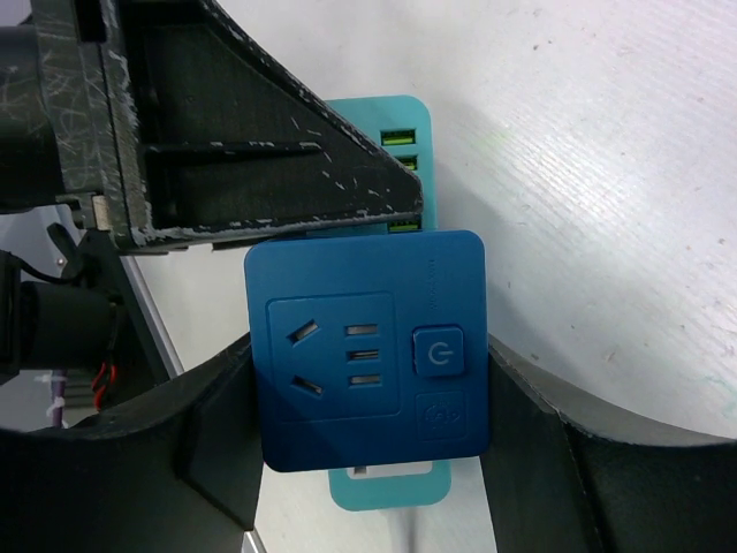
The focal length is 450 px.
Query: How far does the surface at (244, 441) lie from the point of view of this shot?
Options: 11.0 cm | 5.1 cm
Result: 11.0 cm
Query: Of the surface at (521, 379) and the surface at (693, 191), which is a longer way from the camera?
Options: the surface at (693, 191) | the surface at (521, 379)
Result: the surface at (693, 191)
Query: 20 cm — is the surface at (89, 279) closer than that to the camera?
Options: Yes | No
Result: No
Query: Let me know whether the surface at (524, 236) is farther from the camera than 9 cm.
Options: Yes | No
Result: Yes
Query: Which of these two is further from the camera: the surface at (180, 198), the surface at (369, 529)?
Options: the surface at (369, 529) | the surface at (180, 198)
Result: the surface at (369, 529)
